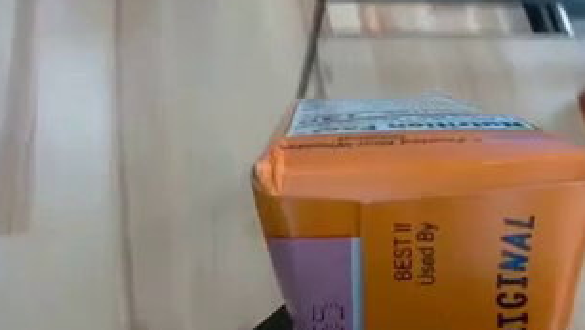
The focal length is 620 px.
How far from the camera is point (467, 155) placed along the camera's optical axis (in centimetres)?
7.2

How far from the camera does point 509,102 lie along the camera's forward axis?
1.047 feet

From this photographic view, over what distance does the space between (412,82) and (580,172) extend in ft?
0.830

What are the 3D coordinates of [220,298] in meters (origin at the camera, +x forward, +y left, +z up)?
(0.400, 0.046, -0.086)

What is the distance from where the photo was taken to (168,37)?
495 mm

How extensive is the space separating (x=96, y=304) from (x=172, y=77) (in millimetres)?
177

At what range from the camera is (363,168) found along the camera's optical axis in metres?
0.071

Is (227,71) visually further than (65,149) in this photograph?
Yes

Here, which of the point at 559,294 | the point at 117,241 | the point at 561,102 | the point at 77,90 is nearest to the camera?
the point at 559,294

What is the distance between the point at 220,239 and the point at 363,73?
16.4 cm

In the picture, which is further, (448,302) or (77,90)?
(77,90)

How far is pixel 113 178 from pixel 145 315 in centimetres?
9.9

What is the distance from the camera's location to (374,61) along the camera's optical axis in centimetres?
32.1

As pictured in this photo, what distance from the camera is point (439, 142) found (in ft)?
0.246

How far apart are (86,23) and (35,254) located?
0.184 m

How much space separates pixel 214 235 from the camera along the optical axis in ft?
1.381

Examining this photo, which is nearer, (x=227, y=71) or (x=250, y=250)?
(x=250, y=250)

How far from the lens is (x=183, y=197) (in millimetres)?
432

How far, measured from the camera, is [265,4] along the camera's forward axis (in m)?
0.523

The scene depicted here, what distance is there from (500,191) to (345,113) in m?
0.037

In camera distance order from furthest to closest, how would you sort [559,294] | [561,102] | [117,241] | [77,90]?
[77,90], [117,241], [561,102], [559,294]

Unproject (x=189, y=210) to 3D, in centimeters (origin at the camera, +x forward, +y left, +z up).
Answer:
(42.8, 6.8, -3.2)

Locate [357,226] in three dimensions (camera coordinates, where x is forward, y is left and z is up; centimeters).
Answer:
(7.0, -0.7, -0.7)
